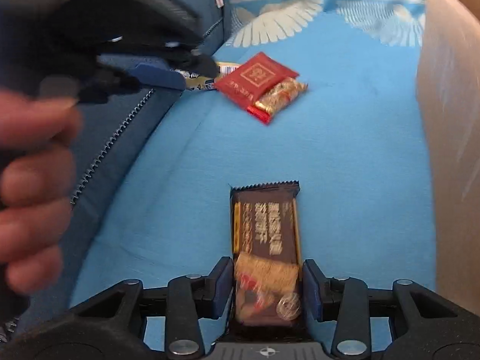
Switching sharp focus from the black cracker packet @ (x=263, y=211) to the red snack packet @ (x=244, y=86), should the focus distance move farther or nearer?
Farther.
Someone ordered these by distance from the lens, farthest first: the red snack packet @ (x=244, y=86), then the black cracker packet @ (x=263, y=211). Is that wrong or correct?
Correct.
